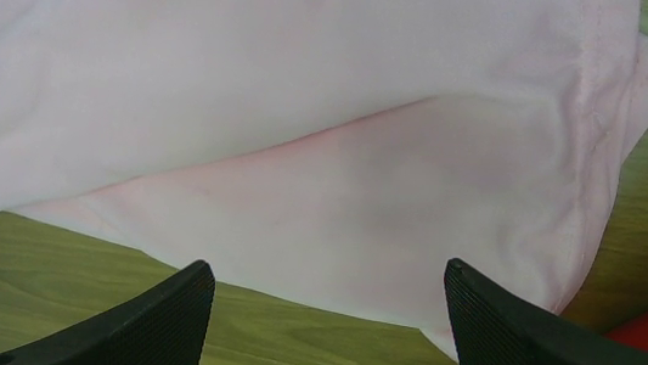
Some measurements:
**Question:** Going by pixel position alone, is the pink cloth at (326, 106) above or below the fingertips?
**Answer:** The pink cloth at (326, 106) appears above the fingertips in the shot.

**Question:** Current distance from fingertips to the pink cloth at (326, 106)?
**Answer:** Something like 10.0 cm.

